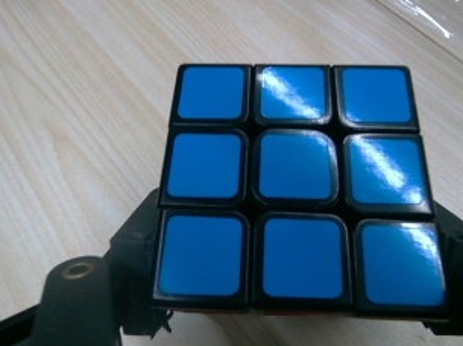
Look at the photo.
To pick up the puzzle cube, how wide is it across?
Answer: 5.5 cm.
Estimate the camera's range to the puzzle cube.
Answer: 6.7 cm.
